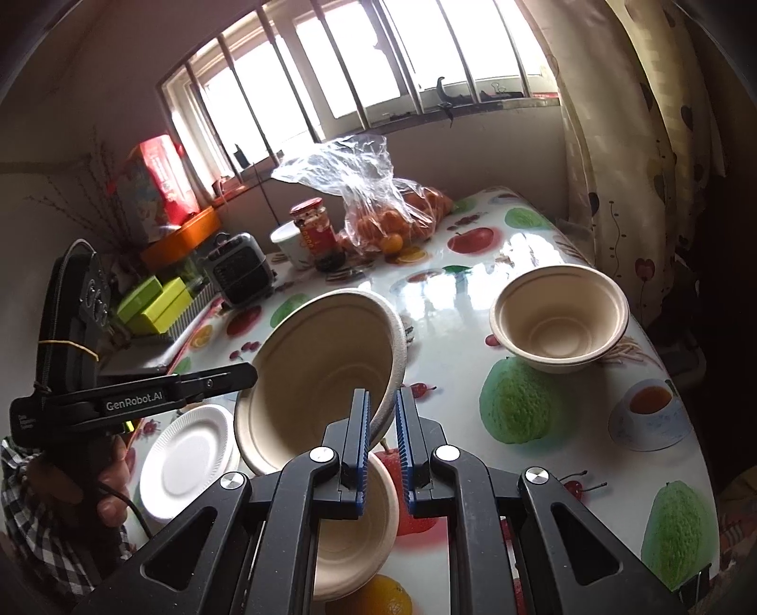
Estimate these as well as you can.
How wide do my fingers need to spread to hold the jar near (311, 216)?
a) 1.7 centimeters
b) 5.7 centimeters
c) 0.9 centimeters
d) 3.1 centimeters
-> b
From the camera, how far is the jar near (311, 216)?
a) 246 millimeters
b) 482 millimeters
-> b
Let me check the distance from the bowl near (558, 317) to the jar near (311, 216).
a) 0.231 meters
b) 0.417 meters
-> b
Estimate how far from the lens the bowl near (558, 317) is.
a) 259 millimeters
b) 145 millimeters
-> a
